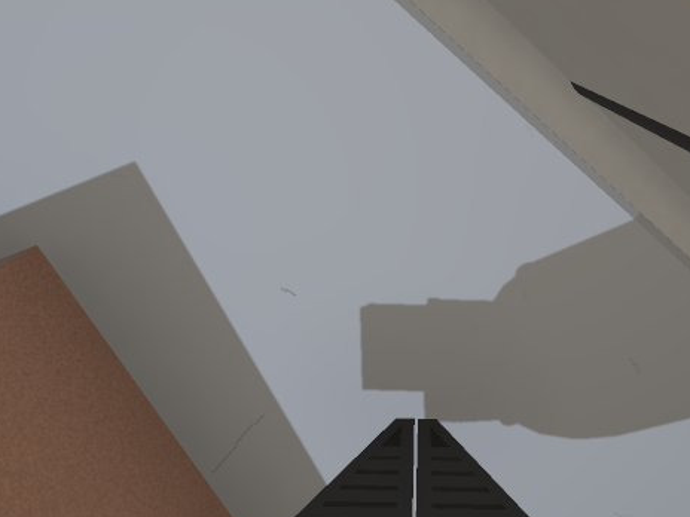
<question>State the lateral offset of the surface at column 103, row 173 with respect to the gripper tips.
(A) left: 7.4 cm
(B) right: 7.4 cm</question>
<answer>(A)</answer>
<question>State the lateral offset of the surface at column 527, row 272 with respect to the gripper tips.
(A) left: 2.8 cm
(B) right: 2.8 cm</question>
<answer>(B)</answer>
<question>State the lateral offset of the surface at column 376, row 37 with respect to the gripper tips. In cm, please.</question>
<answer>left: 0.8 cm</answer>
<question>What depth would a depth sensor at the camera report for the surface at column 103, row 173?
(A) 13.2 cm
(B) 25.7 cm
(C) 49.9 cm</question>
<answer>(A)</answer>
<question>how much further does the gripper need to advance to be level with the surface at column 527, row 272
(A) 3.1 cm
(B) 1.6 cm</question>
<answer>(B)</answer>
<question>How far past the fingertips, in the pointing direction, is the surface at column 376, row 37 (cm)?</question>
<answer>1.6 cm</answer>
